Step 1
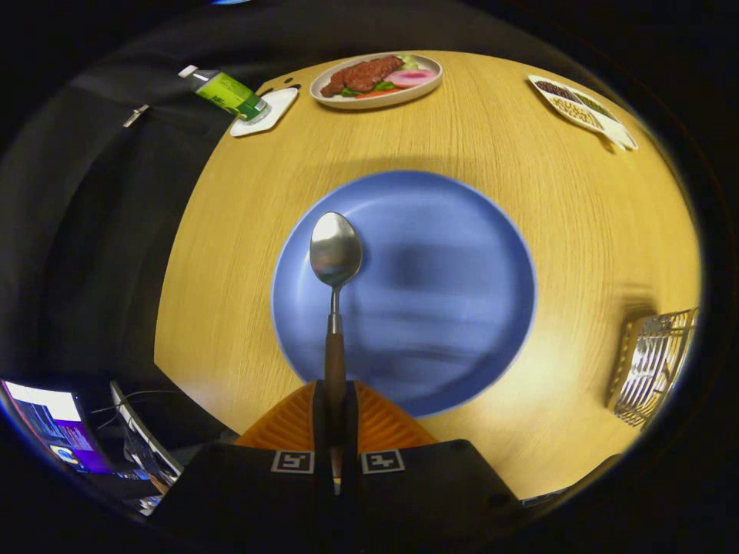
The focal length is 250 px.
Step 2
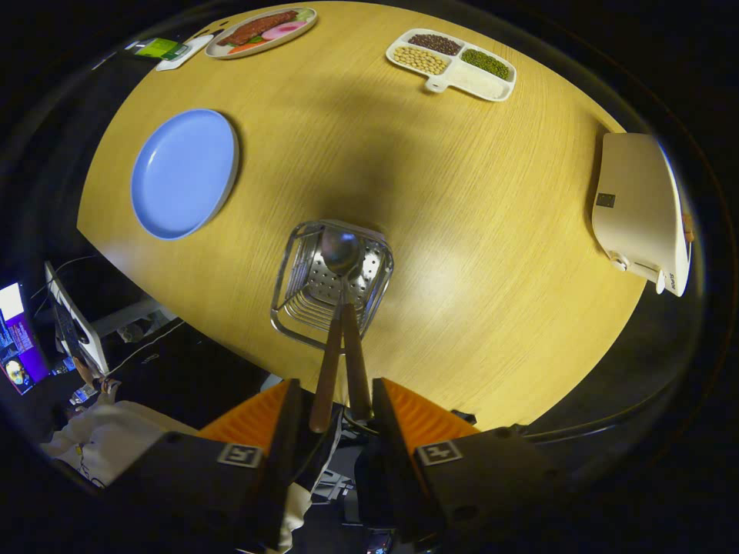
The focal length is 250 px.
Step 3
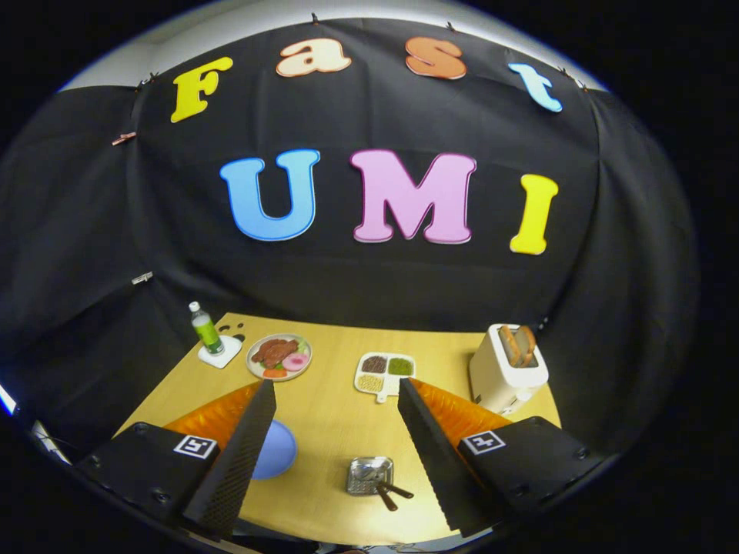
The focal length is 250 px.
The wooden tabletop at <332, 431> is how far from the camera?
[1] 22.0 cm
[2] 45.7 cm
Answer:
2
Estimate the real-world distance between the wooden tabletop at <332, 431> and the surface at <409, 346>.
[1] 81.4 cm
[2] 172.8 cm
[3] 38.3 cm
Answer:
3
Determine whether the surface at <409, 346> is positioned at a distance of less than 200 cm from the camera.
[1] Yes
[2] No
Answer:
1
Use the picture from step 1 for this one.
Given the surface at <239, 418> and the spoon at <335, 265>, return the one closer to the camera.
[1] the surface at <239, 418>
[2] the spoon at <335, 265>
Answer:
2
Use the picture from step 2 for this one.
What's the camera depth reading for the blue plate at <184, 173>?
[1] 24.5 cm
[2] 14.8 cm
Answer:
1
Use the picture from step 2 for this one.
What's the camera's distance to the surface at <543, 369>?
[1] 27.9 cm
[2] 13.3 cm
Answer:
1
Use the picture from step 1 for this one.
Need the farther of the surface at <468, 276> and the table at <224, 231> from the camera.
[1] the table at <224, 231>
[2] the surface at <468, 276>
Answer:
1
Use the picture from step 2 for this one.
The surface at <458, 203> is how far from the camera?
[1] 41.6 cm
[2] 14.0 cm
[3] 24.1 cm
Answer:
3
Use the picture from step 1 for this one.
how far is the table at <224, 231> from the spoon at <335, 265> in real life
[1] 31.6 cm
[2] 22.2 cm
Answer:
2
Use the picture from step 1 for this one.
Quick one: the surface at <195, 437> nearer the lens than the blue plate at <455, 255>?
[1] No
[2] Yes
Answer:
1
